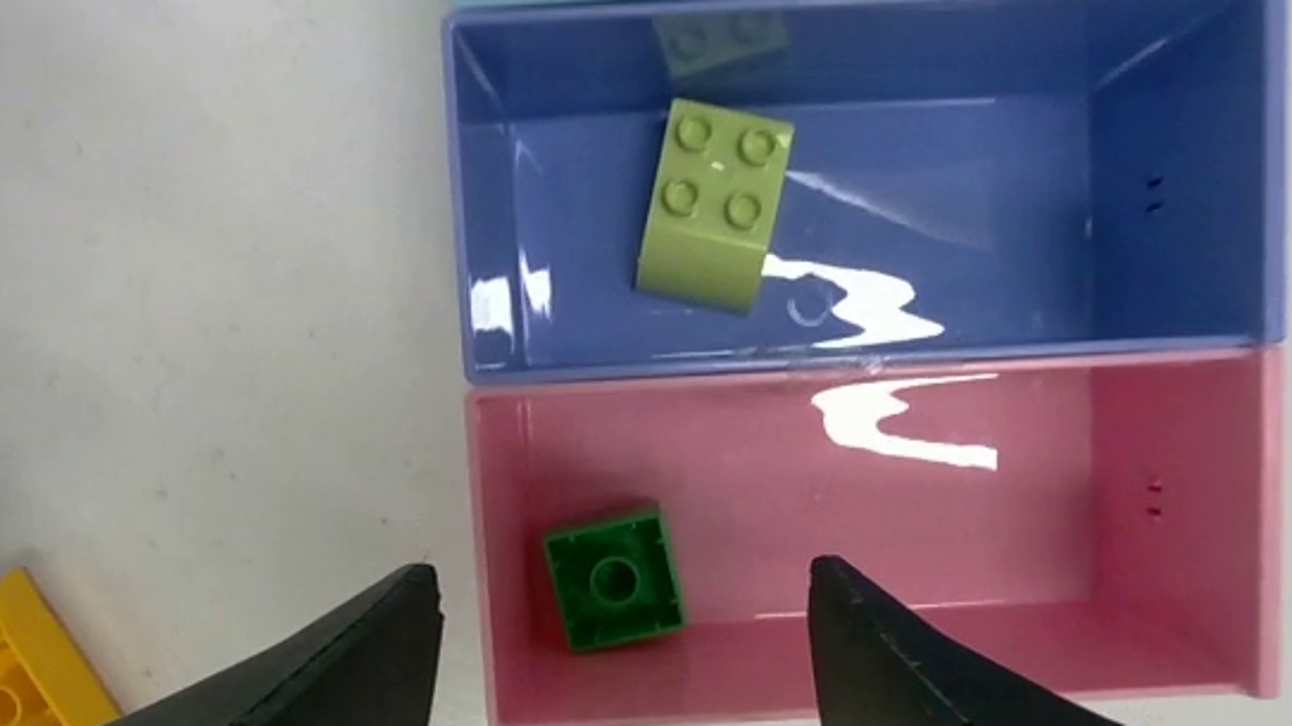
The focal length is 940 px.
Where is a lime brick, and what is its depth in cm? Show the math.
Location: (715, 203)
Endpoints: (694, 300), (733, 111)
Apparent size = sqrt((733 - 694)**2 + (300 - 111)**2) = 193 px
Real size ~ 4.8 cm
Distance from the camera = focal length * real size / apparent size = 940 * 4.8 / 193 = 23.4 cm
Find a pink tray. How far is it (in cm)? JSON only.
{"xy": [1081, 596], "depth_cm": 26.6}
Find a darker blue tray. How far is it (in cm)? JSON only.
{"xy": [1010, 213], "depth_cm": 25.7}
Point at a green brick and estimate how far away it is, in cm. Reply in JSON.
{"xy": [615, 577], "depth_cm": 24.7}
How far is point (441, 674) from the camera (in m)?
0.27
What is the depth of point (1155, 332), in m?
0.23
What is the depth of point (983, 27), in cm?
20.3
